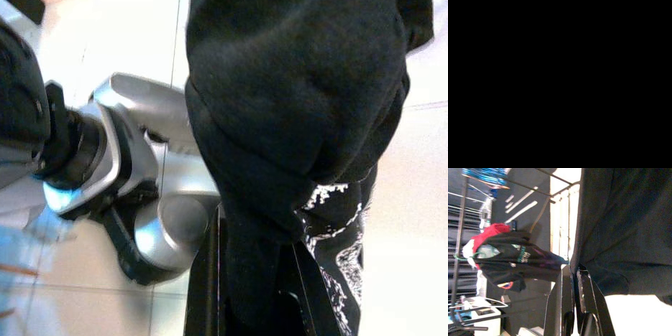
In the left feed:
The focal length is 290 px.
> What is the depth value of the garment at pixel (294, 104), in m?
0.057m
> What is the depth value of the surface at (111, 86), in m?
0.378m
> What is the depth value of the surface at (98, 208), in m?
0.298m
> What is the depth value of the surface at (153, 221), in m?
0.291m
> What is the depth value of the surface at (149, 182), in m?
0.332m
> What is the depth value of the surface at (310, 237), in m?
0.124m
